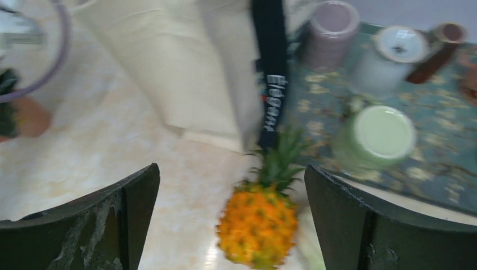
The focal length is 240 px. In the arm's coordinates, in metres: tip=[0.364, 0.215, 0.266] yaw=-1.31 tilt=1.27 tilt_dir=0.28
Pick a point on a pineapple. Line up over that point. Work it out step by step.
Pineapple: at (257, 224)
Going straight down, the gripper lands at: (241, 204)
Offset right in the image ≈ 0.018 m
Offset up in the image ≈ -0.023 m
Image right, in the arm's axes = (cos(yaw), sin(yaw)) = (cos(-1.31), sin(-1.31)) = (0.258, -0.966)
Image up, in the arm's axes = (-sin(yaw), cos(yaw)) = (0.966, 0.258)
Move = offset right × image right + offset up × image up = 0.018 × (0.258, -0.966) + (-0.023) × (0.966, 0.258) = (-0.018, -0.023) m
Goal = tip + move = (0.364, 0.215) + (-0.018, -0.023) = (0.346, 0.192) m
Distance to move = √((-0.018)² + (-0.023)²) = 0.029 m
Lined up before the move (within 0.02 m)? 0.029 ≥ 0.02, so no
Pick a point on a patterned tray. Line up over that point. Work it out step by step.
Patterned tray: at (434, 178)
Going straight down, the gripper lands at: (241, 204)
Offset right in the image ≈ 0.296 m
Offset up in the image ≈ 0.046 m
Image right, in the arm's axes = (cos(yaw), sin(yaw)) = (cos(-1.31), sin(-1.31)) = (0.258, -0.966)
Image up, in the arm's axes = (-sin(yaw), cos(yaw)) = (0.966, 0.258)
Move = offset right × image right + offset up × image up = 0.296 × (0.258, -0.966) + 0.046 × (0.966, 0.258) = (0.121, -0.274) m
Goal = tip + move = (0.364, 0.215) + (0.121, -0.274) = (0.485, -0.059) m
Distance to move = √(0.121² + (-0.274)²) = 0.300 m
Lined up before the move (within 0.02 m)? 0.300 ≥ 0.02, so no
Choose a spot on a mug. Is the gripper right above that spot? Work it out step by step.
Mug: at (373, 143)
Going straight down, the gripper lands at: (241, 204)
Offset right in the image ≈ 0.168 m
Offset up in the image ≈ 0.073 m
Image right, in the arm's axes = (cos(yaw), sin(yaw)) = (cos(-1.31), sin(-1.31)) = (0.258, -0.966)
Image up, in the arm's axes = (-sin(yaw), cos(yaw)) = (0.966, 0.258)
Move = offset right × image right + offset up × image up = 0.168 × (0.258, -0.966) + 0.073 × (0.966, 0.258) = (0.114, -0.143) m
Goal = tip + move = (0.364, 0.215) + (0.114, -0.143) = (0.478, 0.072) m
Distance to move = √(0.114² + (-0.143)²) = 0.183 m
Lined up (within 0.02 m)? 0.183 ≥ 0.02, so no
